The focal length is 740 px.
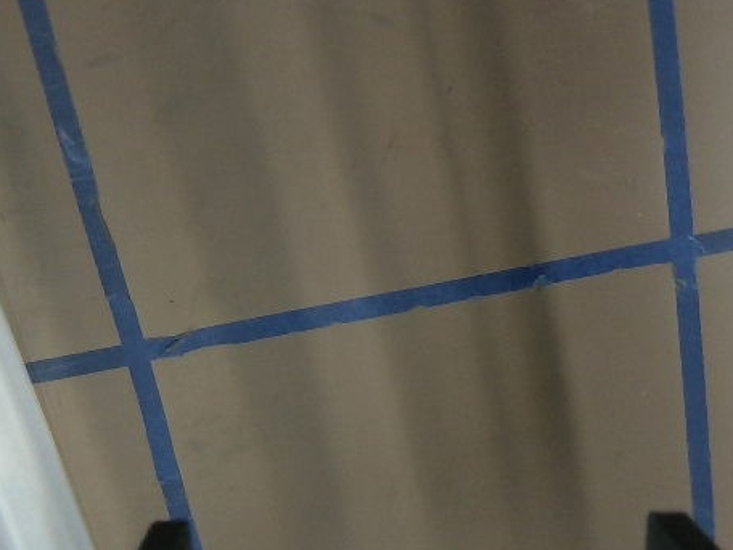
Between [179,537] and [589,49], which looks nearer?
[179,537]

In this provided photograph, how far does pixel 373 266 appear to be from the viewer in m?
0.314

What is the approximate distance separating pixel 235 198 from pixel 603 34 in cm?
16.1

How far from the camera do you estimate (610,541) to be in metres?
0.355

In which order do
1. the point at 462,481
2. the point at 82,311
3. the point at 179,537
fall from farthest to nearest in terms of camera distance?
the point at 462,481, the point at 82,311, the point at 179,537

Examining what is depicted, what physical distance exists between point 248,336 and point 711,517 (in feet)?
0.765

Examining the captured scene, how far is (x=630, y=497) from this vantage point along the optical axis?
13.74 inches

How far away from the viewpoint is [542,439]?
0.339 meters

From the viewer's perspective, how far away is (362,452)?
0.338 metres

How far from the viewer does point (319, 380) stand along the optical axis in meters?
0.327

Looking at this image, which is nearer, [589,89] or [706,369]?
[589,89]

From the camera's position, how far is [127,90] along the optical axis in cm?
29.1

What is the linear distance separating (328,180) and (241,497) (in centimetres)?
15.1

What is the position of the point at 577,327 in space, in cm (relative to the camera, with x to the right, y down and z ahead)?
(9.2, 2.3, 32.5)

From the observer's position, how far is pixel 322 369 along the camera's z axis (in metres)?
0.326

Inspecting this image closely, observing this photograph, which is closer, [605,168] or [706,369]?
[605,168]

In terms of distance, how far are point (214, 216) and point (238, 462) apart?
0.113 meters

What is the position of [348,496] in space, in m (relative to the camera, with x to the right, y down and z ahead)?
(-0.009, 0.101, 0.344)

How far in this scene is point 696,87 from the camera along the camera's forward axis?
29.8cm

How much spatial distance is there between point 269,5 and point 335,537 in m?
0.237

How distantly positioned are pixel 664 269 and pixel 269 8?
19.6cm

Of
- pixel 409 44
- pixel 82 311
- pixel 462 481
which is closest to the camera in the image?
pixel 409 44

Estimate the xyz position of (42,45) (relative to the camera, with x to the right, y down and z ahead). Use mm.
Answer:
(-125, -89, 285)
